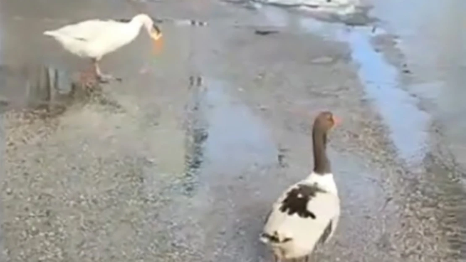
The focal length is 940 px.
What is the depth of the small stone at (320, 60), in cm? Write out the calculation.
Edge pixels: (311, 60), (333, 59)
Physical size ≈ 15.9 cm
Size in the image = sqrt((333 - 311)^2 + (60 - 59)^2) = 22 px
Distance = focal length * physical size / size in the image = 940 * 15.9 / 22 = 679.4 cm
